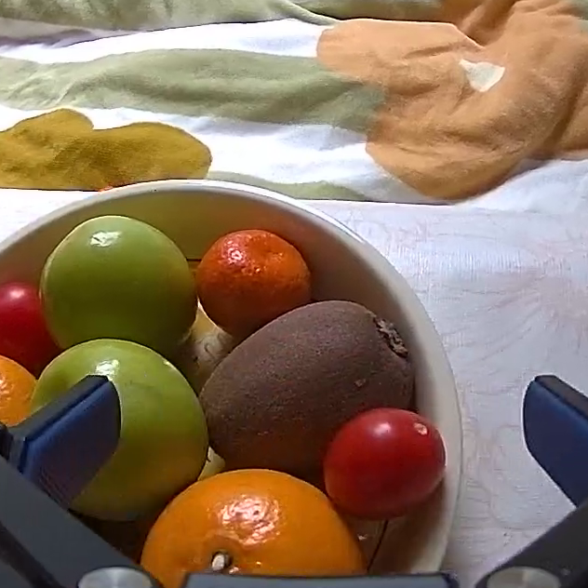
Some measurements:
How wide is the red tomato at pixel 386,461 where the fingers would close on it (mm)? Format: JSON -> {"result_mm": 32}
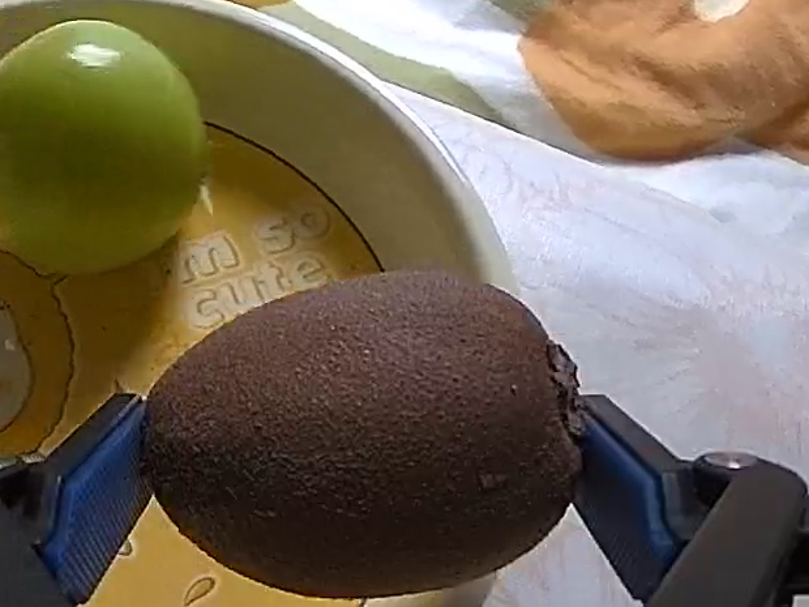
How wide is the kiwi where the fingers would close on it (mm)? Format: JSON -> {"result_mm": 57}
